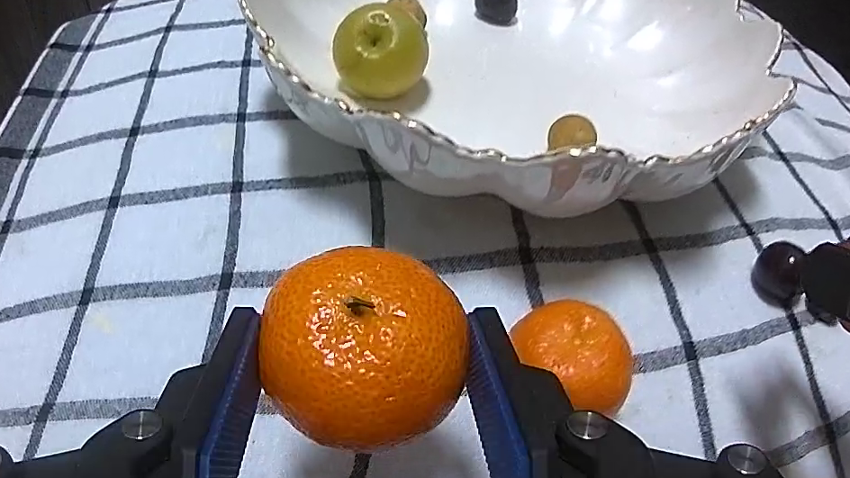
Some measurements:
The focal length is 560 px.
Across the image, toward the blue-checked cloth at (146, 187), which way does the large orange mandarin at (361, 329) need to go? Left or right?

left

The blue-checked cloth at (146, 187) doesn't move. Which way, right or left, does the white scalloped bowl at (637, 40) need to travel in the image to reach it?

left

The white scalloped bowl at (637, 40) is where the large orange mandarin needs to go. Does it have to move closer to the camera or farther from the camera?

farther

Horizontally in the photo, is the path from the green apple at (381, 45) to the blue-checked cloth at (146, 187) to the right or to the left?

left

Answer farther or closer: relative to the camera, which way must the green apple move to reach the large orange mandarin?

closer

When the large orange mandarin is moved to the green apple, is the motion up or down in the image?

up

